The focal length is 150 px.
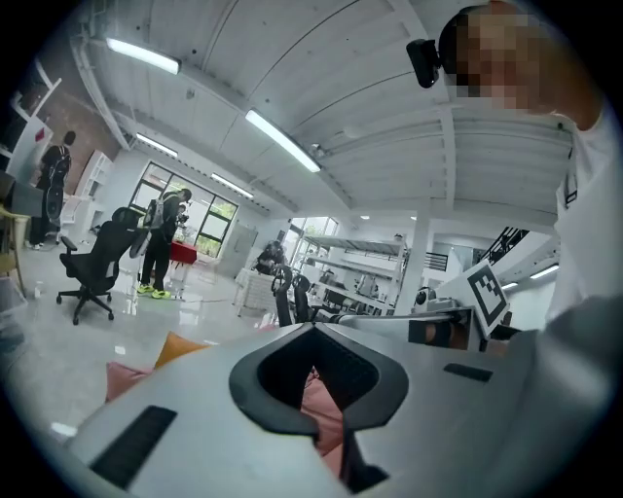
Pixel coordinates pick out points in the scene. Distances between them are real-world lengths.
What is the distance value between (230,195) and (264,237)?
2036 mm

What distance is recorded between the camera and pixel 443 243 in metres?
5.902

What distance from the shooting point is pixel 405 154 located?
59.95 inches

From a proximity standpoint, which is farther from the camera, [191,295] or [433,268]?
[433,268]

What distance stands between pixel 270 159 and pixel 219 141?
112.9 centimetres

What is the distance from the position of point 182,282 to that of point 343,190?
3.844 metres

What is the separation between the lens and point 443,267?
221.70 inches

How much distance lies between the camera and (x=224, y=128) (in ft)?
6.292

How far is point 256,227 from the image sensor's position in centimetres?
532.7

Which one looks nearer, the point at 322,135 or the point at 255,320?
the point at 322,135

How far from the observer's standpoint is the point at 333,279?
270.7cm

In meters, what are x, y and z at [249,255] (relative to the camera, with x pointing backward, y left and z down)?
(-5.182, 2.241, 0.255)

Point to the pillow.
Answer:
[175,347]

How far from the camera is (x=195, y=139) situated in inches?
88.12

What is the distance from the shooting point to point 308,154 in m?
1.752

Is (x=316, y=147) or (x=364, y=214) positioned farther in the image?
(x=364, y=214)

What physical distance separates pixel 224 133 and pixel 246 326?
3.386 m

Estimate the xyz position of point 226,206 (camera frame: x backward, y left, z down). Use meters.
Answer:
(-4.902, 3.115, -1.552)
